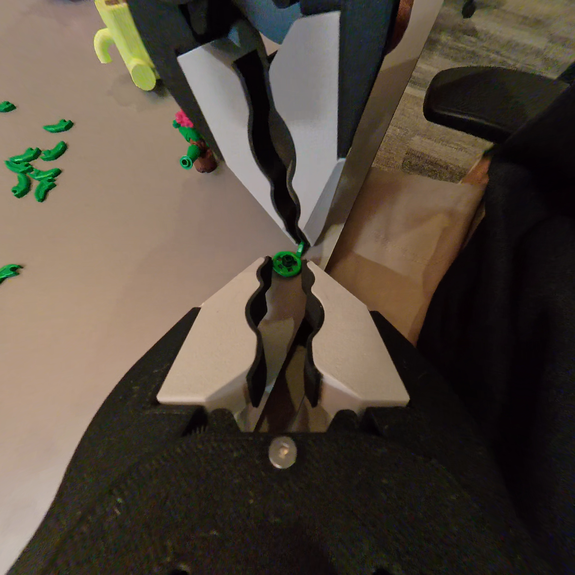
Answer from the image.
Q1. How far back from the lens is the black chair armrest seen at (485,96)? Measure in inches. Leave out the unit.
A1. 9.5

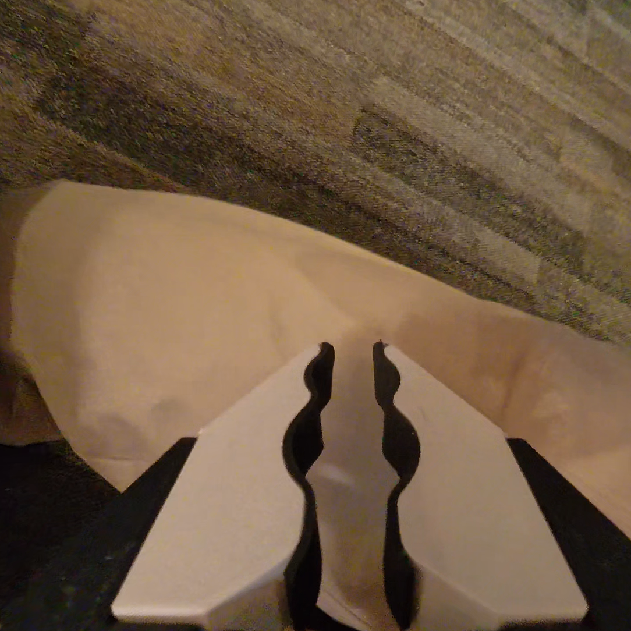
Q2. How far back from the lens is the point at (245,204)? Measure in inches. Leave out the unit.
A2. 36.7

